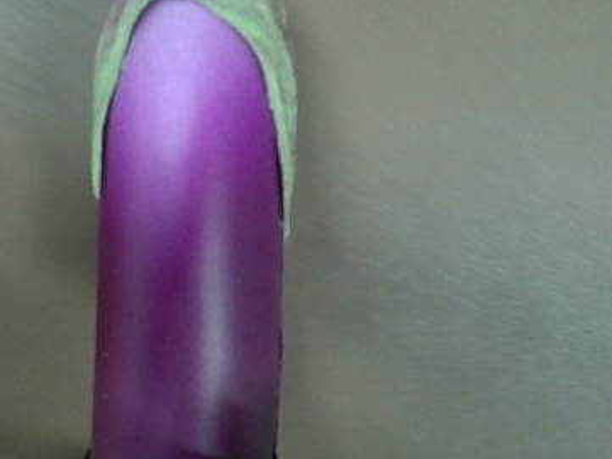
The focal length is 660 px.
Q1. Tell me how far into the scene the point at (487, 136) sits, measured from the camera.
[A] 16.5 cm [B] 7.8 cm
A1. A

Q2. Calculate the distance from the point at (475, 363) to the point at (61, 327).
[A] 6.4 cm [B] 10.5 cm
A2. B

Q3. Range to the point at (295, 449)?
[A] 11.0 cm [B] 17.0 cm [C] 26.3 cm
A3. B

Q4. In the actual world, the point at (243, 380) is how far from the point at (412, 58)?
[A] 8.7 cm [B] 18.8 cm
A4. A

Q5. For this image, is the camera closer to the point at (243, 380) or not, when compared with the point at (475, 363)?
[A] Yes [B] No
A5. A

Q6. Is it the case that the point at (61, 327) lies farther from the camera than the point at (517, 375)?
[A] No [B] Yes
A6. A

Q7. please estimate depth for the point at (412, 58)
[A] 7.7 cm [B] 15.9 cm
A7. B

